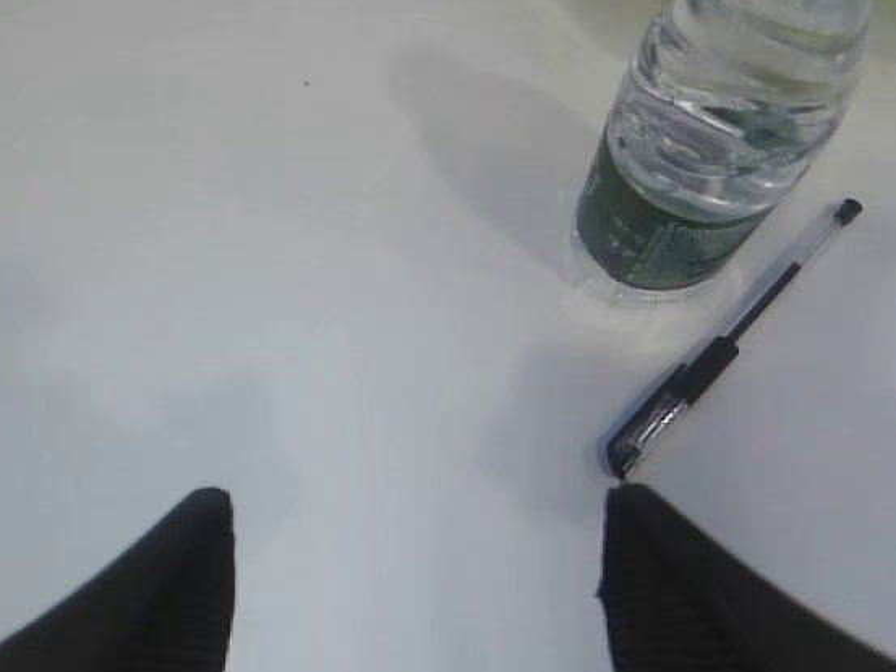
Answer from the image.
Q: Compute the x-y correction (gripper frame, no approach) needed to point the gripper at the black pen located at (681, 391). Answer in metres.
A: right 0.101 metres and down 0.055 metres
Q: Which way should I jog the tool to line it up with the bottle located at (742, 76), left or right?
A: right
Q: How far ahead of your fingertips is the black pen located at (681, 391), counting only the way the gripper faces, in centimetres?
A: 17.2 centimetres
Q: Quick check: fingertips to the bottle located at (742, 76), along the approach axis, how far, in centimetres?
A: 10.4 centimetres
